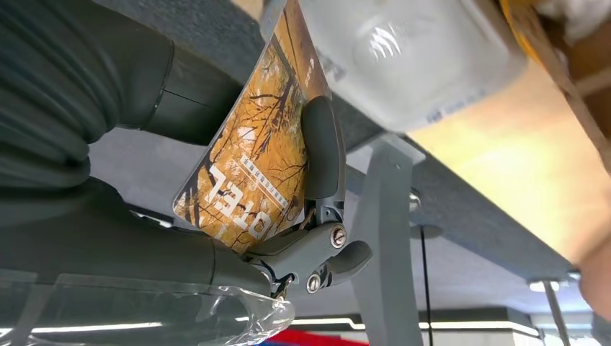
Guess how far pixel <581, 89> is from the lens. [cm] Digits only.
10.5
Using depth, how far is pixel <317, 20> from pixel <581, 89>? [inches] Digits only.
4.3
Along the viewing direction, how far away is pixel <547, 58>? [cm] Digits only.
10.7
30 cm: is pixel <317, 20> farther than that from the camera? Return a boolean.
false
